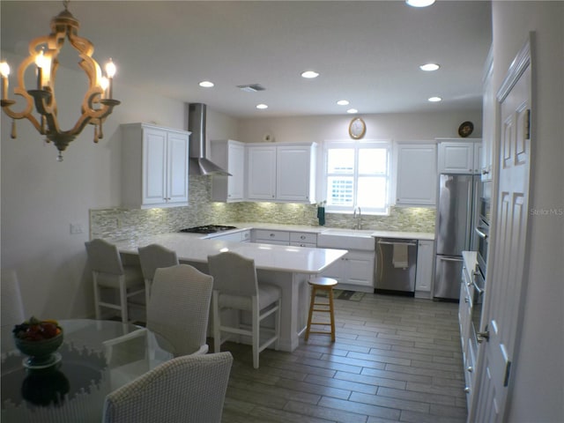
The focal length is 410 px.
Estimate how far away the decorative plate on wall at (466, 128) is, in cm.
581.6
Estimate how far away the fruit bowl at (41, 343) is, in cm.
191.3
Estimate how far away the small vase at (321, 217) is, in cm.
669.5
